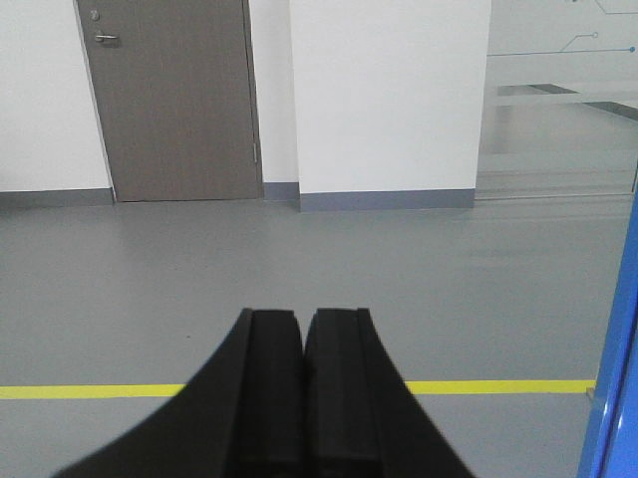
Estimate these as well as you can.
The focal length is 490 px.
Question: Need the closer of point (326, 56) and point (125, 377) to the camera. Use a full sentence.
Answer: Between point (326, 56) and point (125, 377), the one closer to the camera is point (125, 377).

Question: Need the closer of point (452, 142) and point (582, 306) to the camera. Use a full sentence.
Answer: Between point (452, 142) and point (582, 306), the one closer to the camera is point (582, 306).

Question: Need the closer of point (82, 332) and point (220, 146) to the camera. Use a full sentence.
Answer: Between point (82, 332) and point (220, 146), the one closer to the camera is point (82, 332).

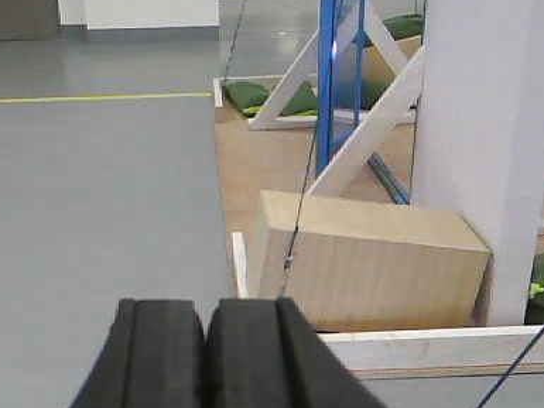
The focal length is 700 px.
Question: Need the closer of point (117, 196) and point (539, 178) to the camera. Use a full sentence.
Answer: Between point (117, 196) and point (539, 178), the one closer to the camera is point (539, 178).

